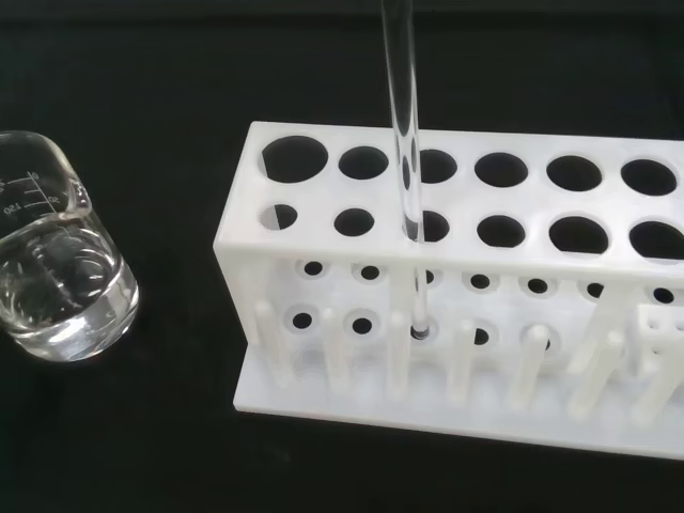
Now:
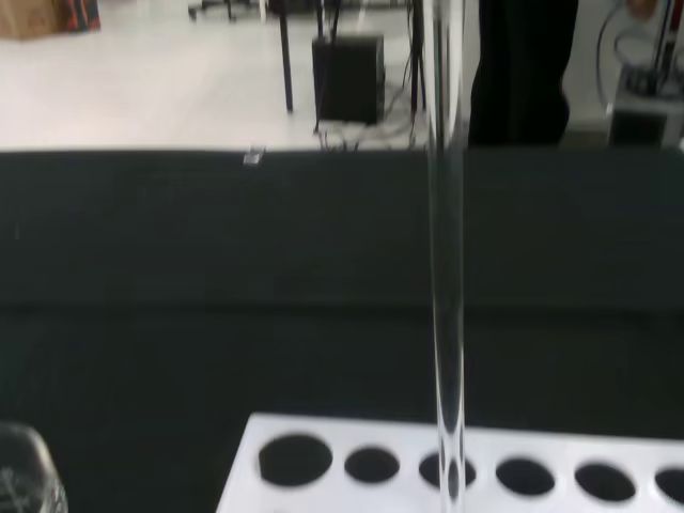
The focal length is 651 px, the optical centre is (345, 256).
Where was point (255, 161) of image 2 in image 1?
out of view
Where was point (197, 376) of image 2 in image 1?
[197, 89]
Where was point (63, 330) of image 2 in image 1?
[57, 42]
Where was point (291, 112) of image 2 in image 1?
out of view
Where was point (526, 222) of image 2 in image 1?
out of view
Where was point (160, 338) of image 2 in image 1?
[156, 50]
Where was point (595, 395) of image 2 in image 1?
[585, 101]
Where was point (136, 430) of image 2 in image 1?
[145, 139]
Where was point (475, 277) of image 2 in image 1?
out of view
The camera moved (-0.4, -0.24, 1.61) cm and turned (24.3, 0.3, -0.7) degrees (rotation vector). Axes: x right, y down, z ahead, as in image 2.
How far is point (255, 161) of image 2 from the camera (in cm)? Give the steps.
In image 1: out of view, so can't triangulate
Estimated depth ≈ 75.8 cm
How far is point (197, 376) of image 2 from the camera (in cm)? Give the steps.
In image 1: (197, 89)
Lens distortion: small
With the camera's turn undone = (197, 89) rotated by (-24.3, -0.3, 0.7) degrees = (196, 368)
Disparity in y = 368 - 376 = -8 px, too small to triangulate
Estimated depth ≈ 43.2 cm
